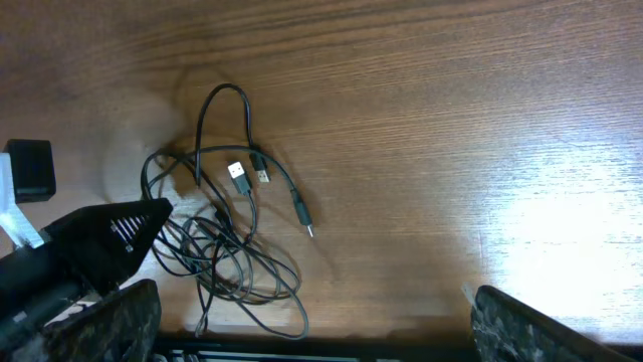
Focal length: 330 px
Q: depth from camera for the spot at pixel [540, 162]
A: 26.0 centimeters.
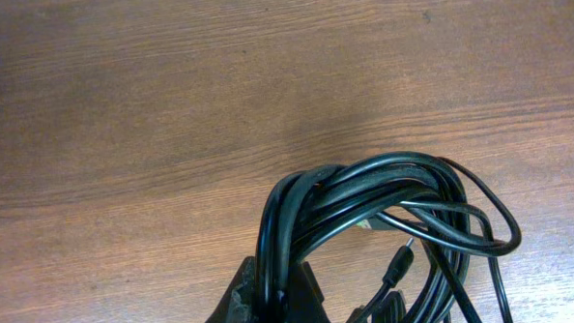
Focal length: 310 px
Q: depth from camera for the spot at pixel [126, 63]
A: 38.9 centimeters.
